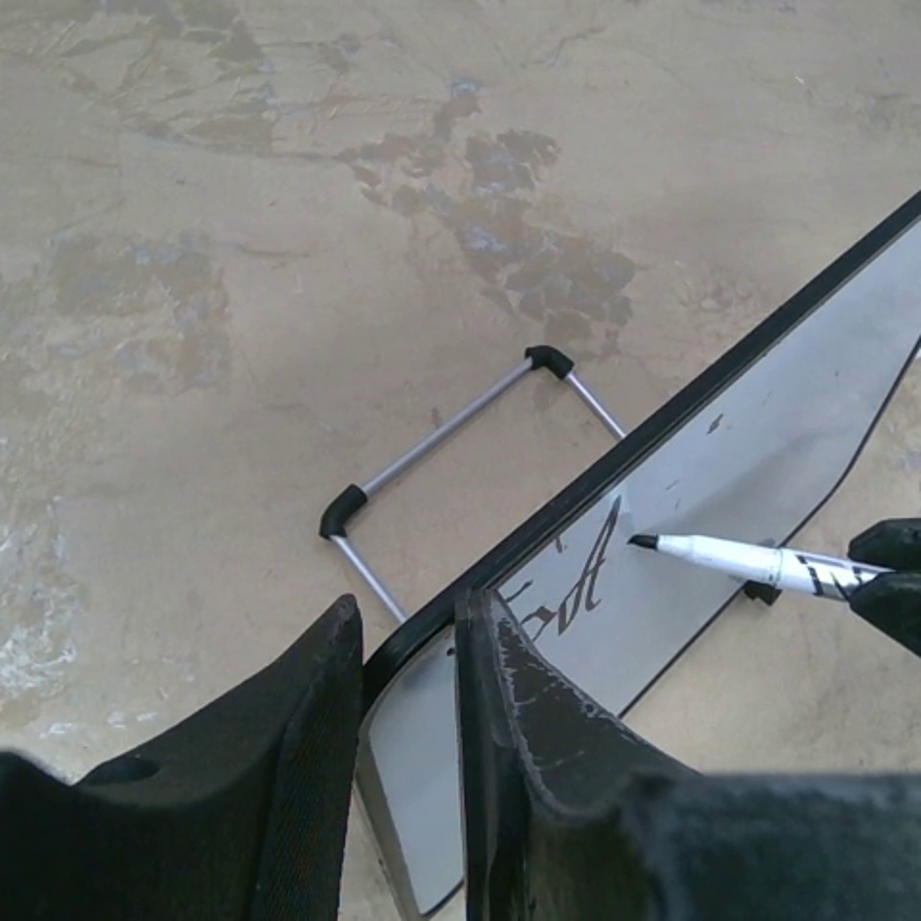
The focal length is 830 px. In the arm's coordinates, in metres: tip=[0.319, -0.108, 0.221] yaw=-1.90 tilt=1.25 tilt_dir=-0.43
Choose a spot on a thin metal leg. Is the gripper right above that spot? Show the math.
Thin metal leg: pixel (388, 599)
Going straight down, the gripper lands at: (418, 604)
Offset right in the picture ≈ 0.037 m (as if seen from straight overhead; perspective puts the point's pixel left of the landing spot)
Offset up in the picture ≈ 0.049 m
Picture right, in the arm's axes = (cos(yaw), sin(yaw)) = (cos(-1.90), sin(-1.90)) = (-0.323, -0.946)
Picture up, in the arm's axes = (-sin(yaw), cos(yaw)) = (0.946, -0.323)
Move = offset right * picture right + offset up * picture up = 0.037 * (-0.323, -0.946) + 0.049 * (0.946, -0.323) = (0.034, -0.051) m
Goal = tip + move = (0.319, -0.108) + (0.034, -0.051) = (0.353, -0.159) m
Length of the move = sqrt(0.034^2 + (-0.051)^2) = 0.061 m
Lined up (within 0.02 m)? 0.061 >= 0.02, so no
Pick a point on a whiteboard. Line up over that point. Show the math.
Whiteboard: pixel (726, 469)
Going straight down, the gripper lands at: (418, 604)
Offset right in the picture ≈ 0.099 m
Offset up in the picture ≈ 0.054 m
Picture right, in the arm's axes = (cos(yaw), sin(yaw)) = (cos(-1.90), sin(-1.90)) = (-0.323, -0.946)
Picture up, in the arm's axes = (-sin(yaw), cos(yaw)) = (0.946, -0.323)
Move = offset right * picture right + offset up * picture up = 0.099 * (-0.323, -0.946) + 0.054 * (0.946, -0.323) = (0.019, -0.111) m
Goal = tip + move = (0.319, -0.108) + (0.019, -0.111) = (0.338, -0.219) m
Length of the move = sqrt(0.019^2 + (-0.111)^2) = 0.113 m
Lined up before moving (within 0.02 m)? 0.113 >= 0.02, so no
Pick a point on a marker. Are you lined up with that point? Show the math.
Marker: pixel (795, 570)
Going straight down, the gripper lands at: (418, 604)
Offset right in the picture ≈ 0.095 m
Offset up in the picture ≈ 0.018 m
Picture right, in the arm's axes = (cos(yaw), sin(yaw)) = (cos(-1.90), sin(-1.90)) = (-0.323, -0.946)
Picture up, in the arm's axes = (-sin(yaw), cos(yaw)) = (0.946, -0.323)
Move = offset right * picture right + offset up * picture up = 0.095 * (-0.323, -0.946) + 0.018 * (0.946, -0.323) = (-0.014, -0.096) m
Goal = tip + move = (0.319, -0.108) + (-0.014, -0.096) = (0.305, -0.204) m
Length of the move = sqrt((-0.014)^2 + (-0.096)^2) = 0.097 m
Lined up (within 0.02 m)? 0.097 >= 0.02, so no
